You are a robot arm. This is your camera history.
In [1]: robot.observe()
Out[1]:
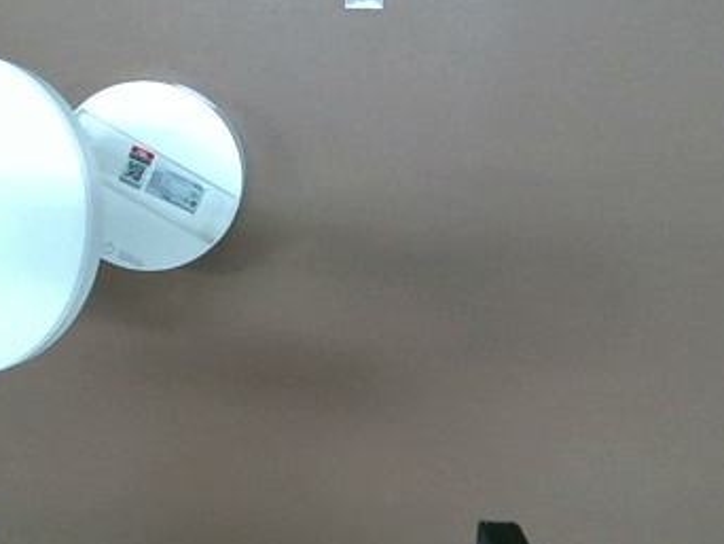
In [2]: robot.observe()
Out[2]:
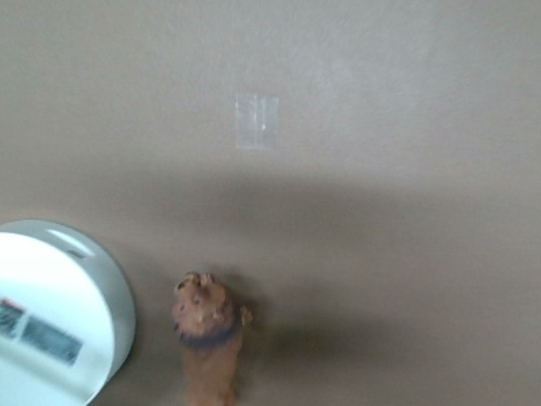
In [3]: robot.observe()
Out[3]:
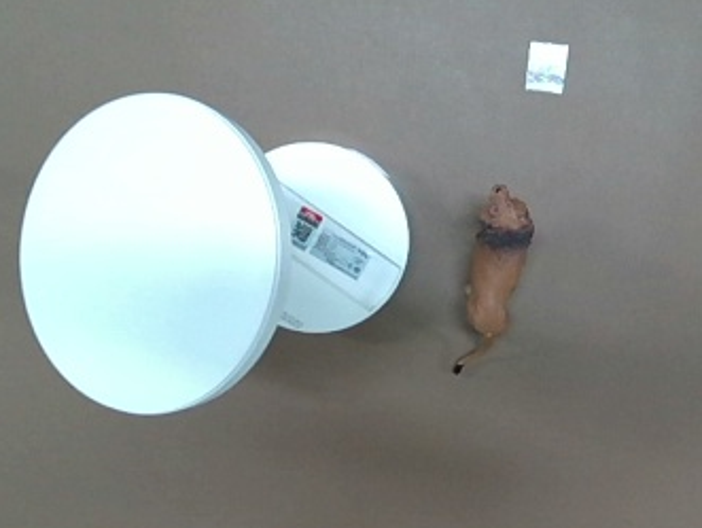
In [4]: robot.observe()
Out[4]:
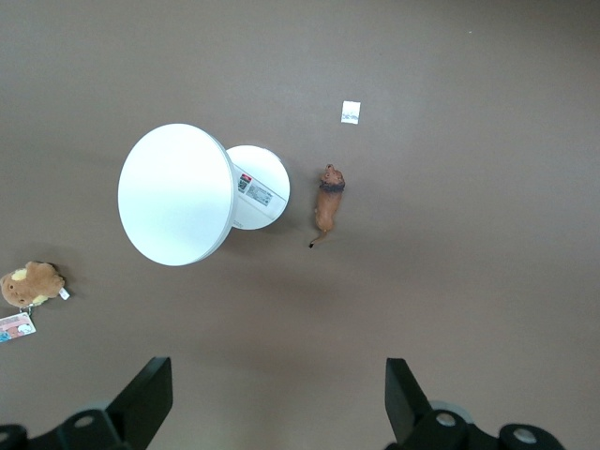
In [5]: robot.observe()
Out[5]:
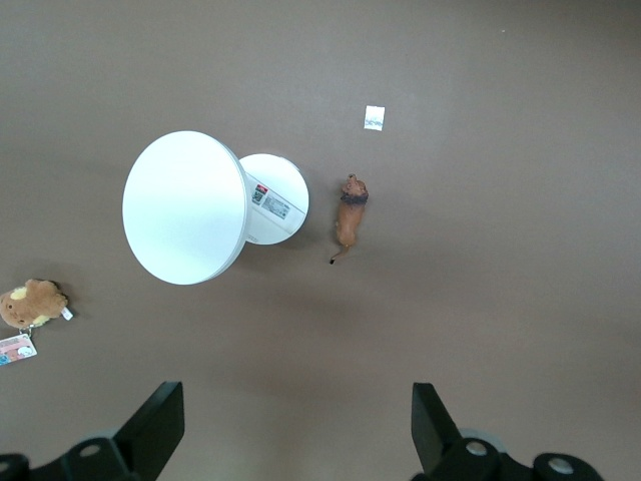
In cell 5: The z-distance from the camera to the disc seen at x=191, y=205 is 28.5 centimeters.
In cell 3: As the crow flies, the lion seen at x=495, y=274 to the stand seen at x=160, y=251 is 23.7 centimeters.
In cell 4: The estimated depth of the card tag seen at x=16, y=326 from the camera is 58.1 centimeters.
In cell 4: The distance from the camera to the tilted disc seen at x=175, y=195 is 29.0 centimeters.
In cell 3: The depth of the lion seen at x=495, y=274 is 48.0 centimeters.
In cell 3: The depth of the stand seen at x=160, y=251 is 29.9 centimeters.
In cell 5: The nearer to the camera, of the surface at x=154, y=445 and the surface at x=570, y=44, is the surface at x=154, y=445.
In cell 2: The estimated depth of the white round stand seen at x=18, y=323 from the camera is 30.5 centimeters.
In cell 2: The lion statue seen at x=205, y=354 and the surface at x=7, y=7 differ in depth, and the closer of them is the lion statue seen at x=205, y=354.
